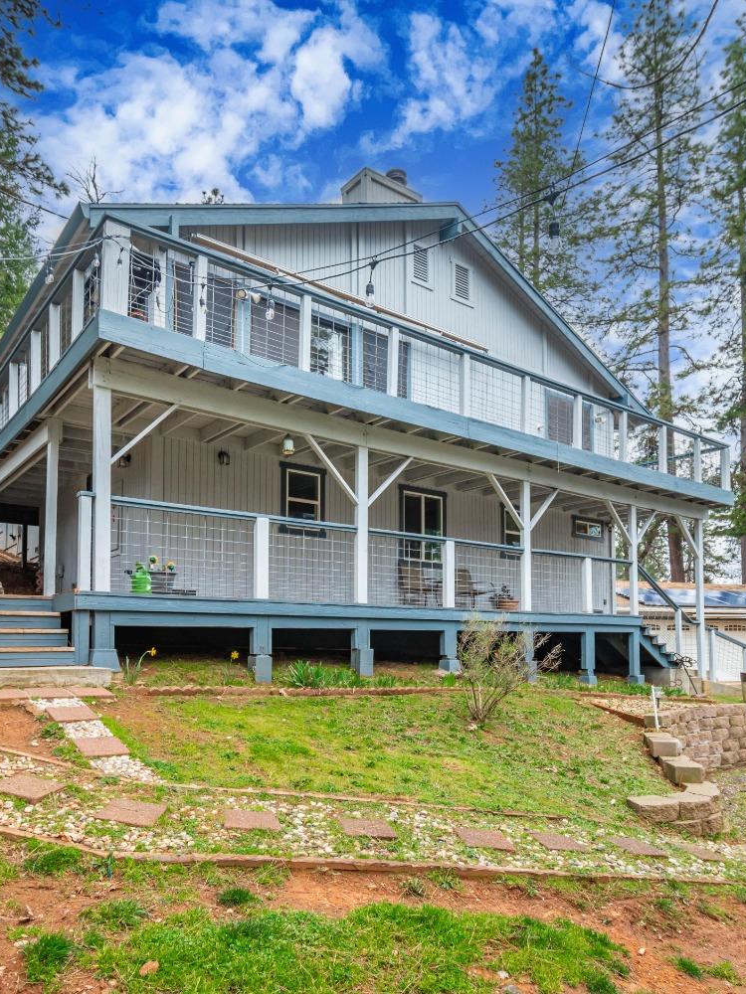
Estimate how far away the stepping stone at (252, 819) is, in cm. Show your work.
Endpoints: (224, 818), (279, 820)
Real span ≈ 35.1 cm
Apparent span = √((279 − 224)² + (820 − 818)²) = 55 px
Focal length ≈ 700 px
Depth = focal length × real span ÷ apparent span = 700 × 35.1 ÷ 55 = 446.7 cm
